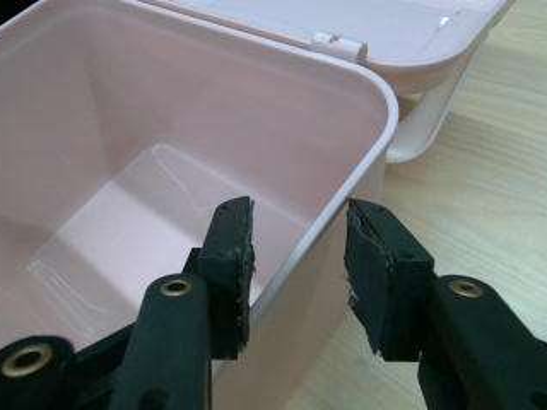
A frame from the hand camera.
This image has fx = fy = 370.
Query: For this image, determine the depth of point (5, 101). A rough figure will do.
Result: 0.21 metres
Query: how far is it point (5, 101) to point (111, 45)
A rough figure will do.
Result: 0.07 metres
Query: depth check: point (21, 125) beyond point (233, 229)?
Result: yes
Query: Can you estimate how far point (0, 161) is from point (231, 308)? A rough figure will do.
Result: 0.22 metres
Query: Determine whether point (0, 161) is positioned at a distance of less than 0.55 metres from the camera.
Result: yes
